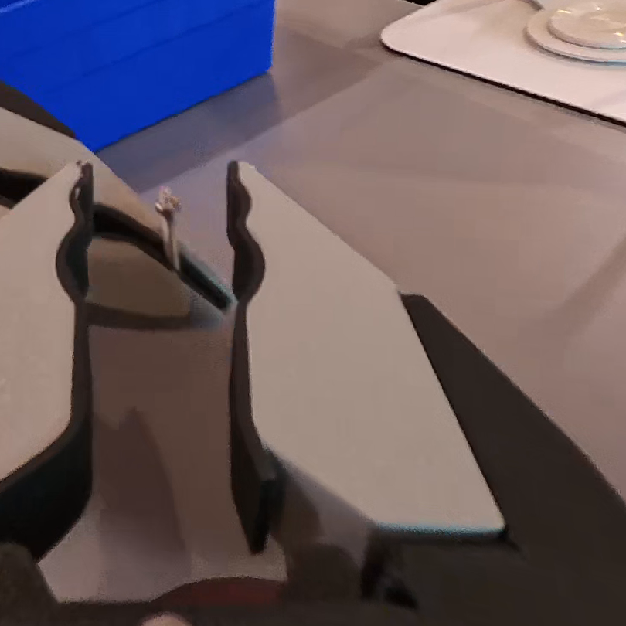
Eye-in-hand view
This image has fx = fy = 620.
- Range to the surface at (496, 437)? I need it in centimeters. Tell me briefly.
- 8.2 centimeters from the camera.
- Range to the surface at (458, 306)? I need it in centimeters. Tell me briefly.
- 26.8 centimeters from the camera.
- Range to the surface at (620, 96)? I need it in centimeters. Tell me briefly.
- 36.4 centimeters from the camera.
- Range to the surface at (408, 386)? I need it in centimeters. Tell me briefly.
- 8.6 centimeters from the camera.
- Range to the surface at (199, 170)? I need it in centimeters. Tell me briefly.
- 33.3 centimeters from the camera.
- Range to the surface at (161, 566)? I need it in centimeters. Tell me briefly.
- 19.4 centimeters from the camera.
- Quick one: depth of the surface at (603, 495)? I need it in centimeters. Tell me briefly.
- Approximately 7.9 centimeters.
